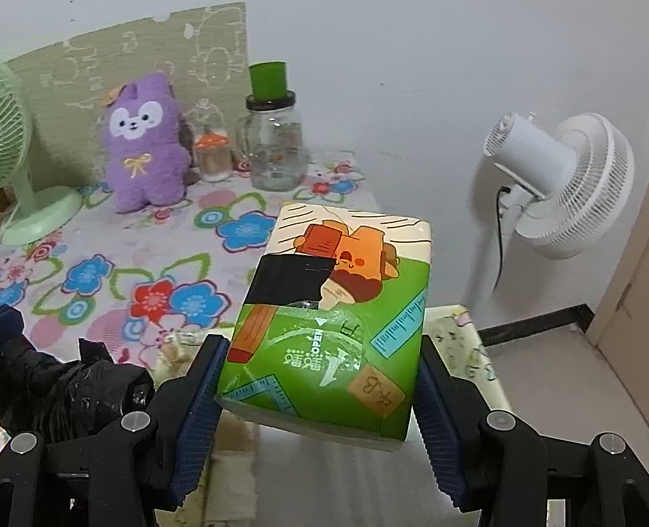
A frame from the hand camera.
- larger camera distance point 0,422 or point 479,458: point 0,422
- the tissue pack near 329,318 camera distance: 108 mm
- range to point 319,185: 591 mm
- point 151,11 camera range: 498 mm
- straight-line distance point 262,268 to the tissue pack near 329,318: 27 mm
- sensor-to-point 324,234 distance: 124 mm
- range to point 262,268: 119 mm
